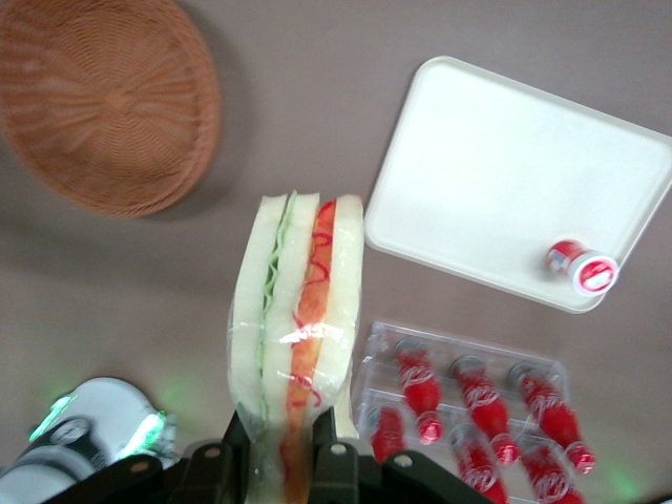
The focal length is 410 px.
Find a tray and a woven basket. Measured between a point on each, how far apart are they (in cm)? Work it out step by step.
Tray: at (500, 168), depth ≈ 55.5 cm
Woven basket: at (110, 109), depth ≈ 54.3 cm
Difference across the image ≈ 53.2 cm
Depth difference = 55.5 − 54.3 = 1.2 cm
Total distance = √(difference across the image² + depth difference²) = √(53.2² + 1.2²) = 53.2 cm
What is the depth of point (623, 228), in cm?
57.3
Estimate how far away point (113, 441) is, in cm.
63.4
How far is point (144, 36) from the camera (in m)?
0.511
